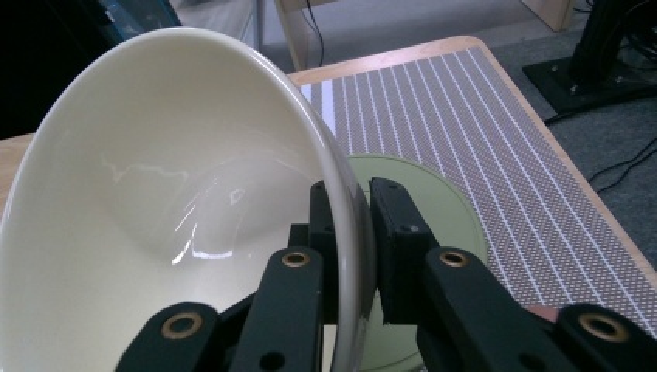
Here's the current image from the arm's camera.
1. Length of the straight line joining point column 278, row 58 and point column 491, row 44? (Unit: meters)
roughly 1.01 m
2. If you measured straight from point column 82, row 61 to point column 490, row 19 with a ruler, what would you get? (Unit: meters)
roughly 1.76 m
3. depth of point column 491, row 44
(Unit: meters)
roughly 1.54 m
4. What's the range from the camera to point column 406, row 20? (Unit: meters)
roughly 1.71 m
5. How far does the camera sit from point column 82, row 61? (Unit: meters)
roughly 1.16 m
